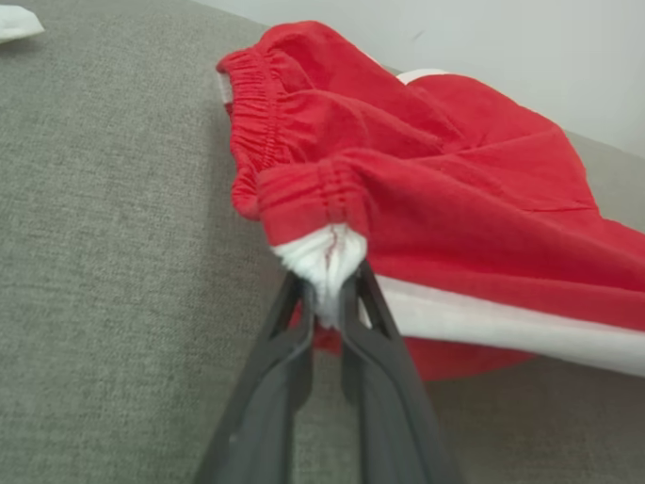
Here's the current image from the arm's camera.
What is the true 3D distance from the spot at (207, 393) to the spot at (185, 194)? 8.4 cm
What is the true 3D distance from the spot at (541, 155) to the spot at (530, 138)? 1.3 cm
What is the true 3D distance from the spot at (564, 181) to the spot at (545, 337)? 18.2 cm
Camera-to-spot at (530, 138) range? 29.0 cm
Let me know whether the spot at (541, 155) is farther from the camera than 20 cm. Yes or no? yes
